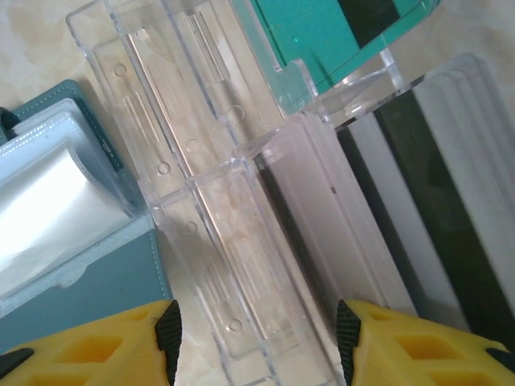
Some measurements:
gripper has to go left to reach the card holder @ 113,277?
Answer:
yes
how far in front of the tool tip is the card holder @ 113,277, along the approach
In cm, please. Digits only.
Answer:
6.2
